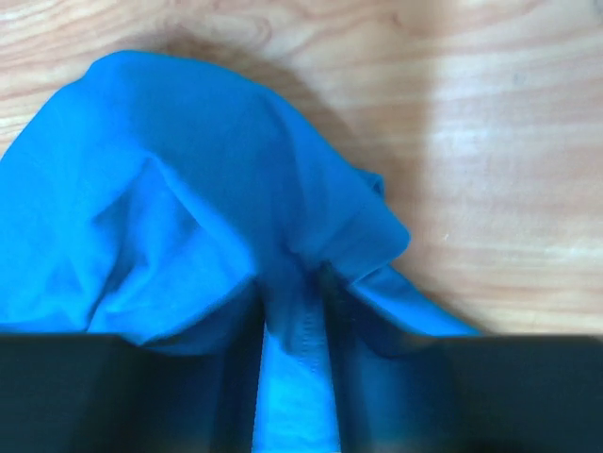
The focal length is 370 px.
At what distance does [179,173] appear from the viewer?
0.129 metres

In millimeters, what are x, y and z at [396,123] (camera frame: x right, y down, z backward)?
(34, -35, -127)

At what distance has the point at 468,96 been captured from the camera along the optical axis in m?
0.118

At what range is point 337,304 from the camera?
0.100 metres

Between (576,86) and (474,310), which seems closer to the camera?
(576,86)

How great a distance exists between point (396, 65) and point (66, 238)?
157mm

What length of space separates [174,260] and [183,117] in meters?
0.065

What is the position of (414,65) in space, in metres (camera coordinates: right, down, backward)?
(0.038, -0.052, -0.118)

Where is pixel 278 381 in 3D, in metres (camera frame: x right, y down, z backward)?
(-0.010, 0.083, -0.192)

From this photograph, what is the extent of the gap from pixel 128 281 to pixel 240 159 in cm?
8.7

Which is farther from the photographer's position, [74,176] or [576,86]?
[74,176]

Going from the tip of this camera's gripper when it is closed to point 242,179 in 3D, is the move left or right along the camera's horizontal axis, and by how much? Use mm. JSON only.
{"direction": "left", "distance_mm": 19}

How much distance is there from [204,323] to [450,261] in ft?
0.333

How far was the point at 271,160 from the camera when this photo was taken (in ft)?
0.439

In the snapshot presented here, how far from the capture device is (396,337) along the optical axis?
0.077m

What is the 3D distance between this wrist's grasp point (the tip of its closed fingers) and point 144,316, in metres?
0.084

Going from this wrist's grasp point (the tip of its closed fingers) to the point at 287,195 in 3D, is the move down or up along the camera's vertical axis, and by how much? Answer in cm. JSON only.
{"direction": "up", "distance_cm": 3.1}

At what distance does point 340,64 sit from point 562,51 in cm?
6.6

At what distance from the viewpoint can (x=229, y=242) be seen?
140 millimetres

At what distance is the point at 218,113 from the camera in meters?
0.127

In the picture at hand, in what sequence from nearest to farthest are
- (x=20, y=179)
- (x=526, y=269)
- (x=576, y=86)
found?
1. (x=576, y=86)
2. (x=526, y=269)
3. (x=20, y=179)

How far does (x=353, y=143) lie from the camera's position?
0.134 metres

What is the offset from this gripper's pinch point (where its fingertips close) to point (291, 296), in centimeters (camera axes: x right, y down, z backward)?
(-0.1, 0.9, -0.2)

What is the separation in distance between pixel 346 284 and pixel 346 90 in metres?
0.066

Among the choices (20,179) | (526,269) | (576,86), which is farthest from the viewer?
(20,179)

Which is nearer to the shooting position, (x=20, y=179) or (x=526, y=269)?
(x=526, y=269)

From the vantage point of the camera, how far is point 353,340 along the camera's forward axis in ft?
0.245
